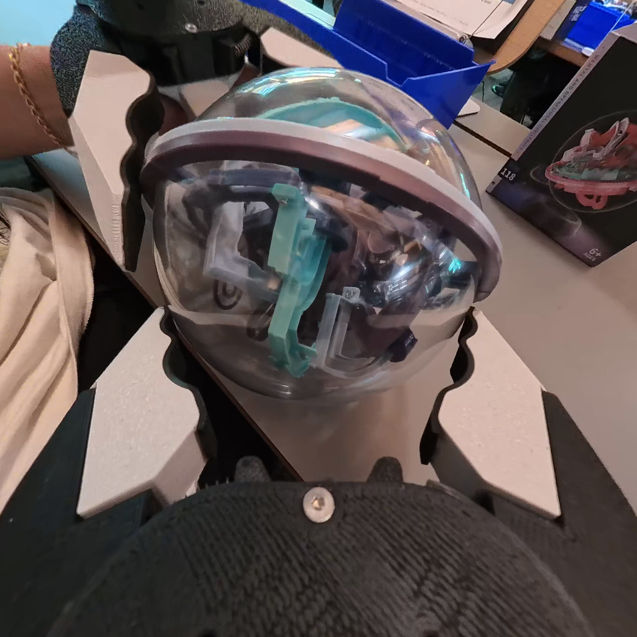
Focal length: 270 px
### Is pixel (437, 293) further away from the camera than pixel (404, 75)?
No

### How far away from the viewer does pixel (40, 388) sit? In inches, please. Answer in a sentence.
Pixel (40, 388) lies at roughly 7.7 inches from the camera.

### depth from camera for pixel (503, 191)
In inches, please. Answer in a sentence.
From where the picture was taken, pixel (503, 191) is about 14.6 inches away.

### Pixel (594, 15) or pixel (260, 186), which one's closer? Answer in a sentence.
Looking at pixel (260, 186) and pixel (594, 15), what sits nearer the lens is pixel (260, 186).

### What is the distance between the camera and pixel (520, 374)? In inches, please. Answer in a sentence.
The camera's distance to pixel (520, 374) comes out to 3.3 inches.

